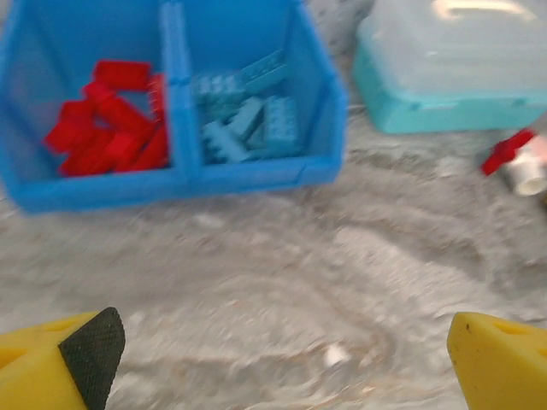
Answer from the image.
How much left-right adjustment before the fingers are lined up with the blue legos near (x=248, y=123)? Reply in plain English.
About 1.5 in left.
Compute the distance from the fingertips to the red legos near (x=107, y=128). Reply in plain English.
Distance is 14.6 in.
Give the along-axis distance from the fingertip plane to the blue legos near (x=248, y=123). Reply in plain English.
Around 12.6 in to go.
